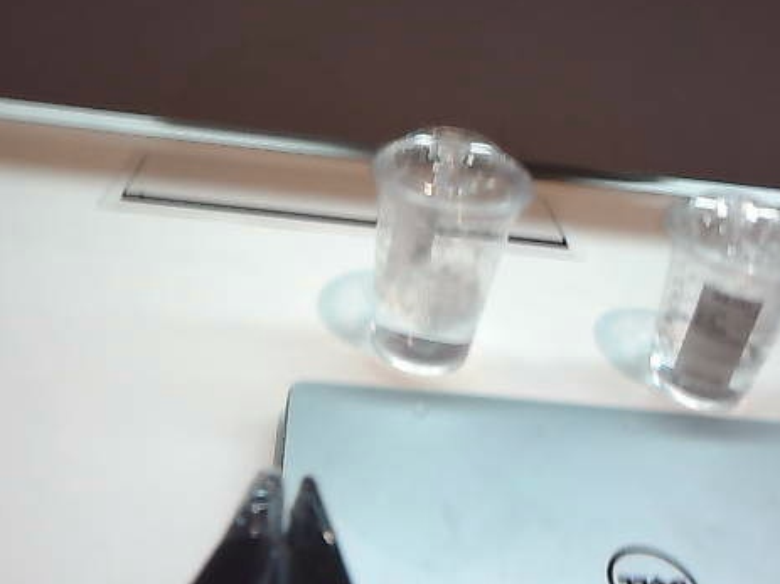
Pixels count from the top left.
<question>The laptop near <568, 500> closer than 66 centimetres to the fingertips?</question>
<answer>yep</answer>
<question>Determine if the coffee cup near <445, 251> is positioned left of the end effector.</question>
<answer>nope</answer>
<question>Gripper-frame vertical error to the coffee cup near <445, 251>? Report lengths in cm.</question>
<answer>down: 15.4</answer>
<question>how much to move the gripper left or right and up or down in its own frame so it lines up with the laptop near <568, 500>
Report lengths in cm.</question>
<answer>right: 10.5; down: 22.5</answer>
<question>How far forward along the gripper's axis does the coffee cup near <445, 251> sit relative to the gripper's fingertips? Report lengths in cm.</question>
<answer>29.4</answer>
